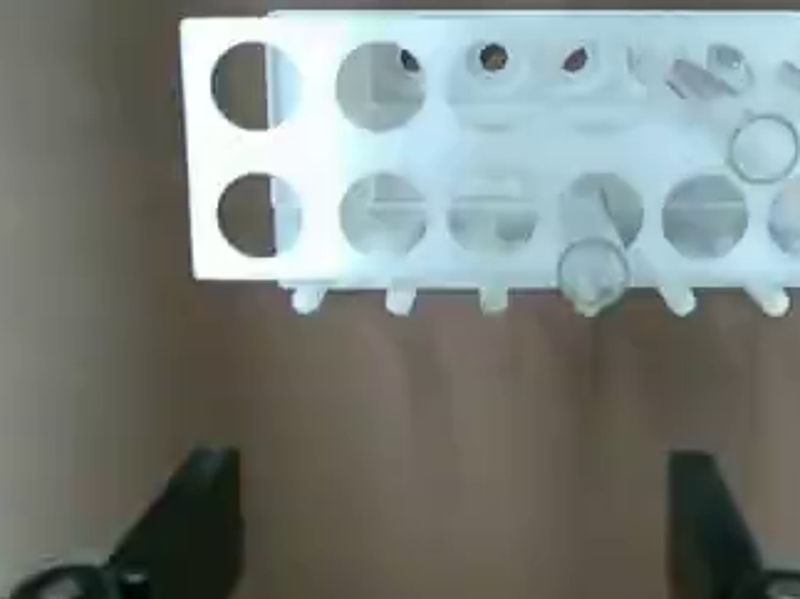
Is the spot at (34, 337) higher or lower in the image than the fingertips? higher
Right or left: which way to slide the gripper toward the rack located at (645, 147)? right
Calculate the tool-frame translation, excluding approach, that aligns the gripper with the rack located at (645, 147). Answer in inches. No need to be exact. right by 2, up by 2
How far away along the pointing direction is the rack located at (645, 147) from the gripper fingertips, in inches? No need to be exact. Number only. 4
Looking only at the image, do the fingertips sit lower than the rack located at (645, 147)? yes
